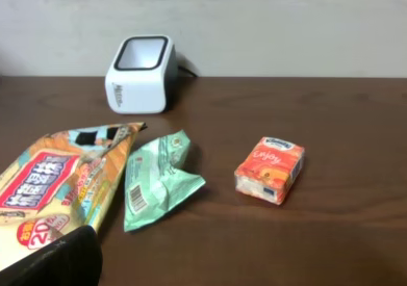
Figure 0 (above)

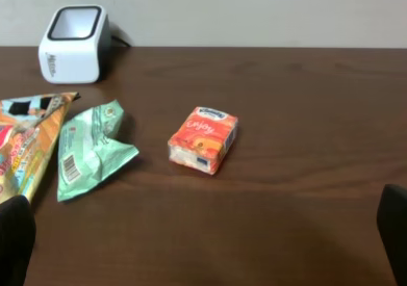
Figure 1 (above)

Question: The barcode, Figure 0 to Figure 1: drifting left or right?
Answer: Left

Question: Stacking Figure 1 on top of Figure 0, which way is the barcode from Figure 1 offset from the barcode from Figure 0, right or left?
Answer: Left

